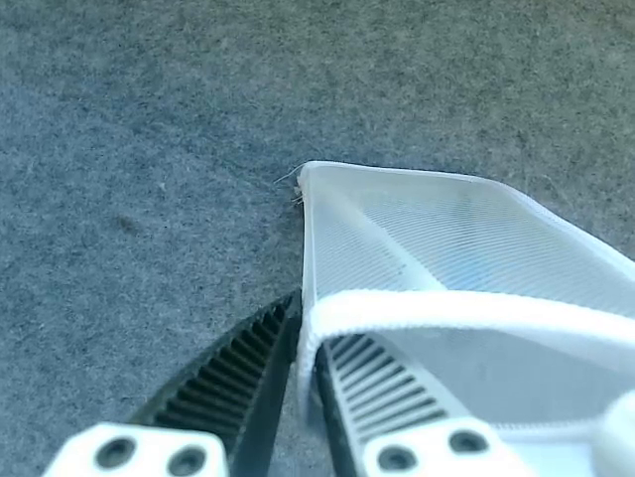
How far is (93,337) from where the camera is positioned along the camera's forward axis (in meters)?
0.25

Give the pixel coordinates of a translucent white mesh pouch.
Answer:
(447,249)

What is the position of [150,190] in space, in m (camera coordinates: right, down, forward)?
(-0.101, -0.027, 0.269)

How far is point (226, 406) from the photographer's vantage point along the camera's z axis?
0.09 metres

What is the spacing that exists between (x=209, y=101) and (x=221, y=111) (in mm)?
10

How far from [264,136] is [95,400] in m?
0.18

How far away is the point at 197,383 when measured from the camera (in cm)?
9.3

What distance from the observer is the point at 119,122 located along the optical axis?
0.28 meters

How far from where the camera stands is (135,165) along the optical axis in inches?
10.70

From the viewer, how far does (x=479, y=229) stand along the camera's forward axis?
249 millimetres

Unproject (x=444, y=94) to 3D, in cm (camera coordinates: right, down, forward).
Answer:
(8.3, -9.2, 29.5)

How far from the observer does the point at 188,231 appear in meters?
0.27

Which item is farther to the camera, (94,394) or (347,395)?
(94,394)

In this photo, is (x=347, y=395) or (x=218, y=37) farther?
(x=218, y=37)

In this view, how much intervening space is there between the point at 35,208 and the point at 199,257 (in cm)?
10.0

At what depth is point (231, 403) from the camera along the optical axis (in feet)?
0.29

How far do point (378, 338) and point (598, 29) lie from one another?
0.32 metres
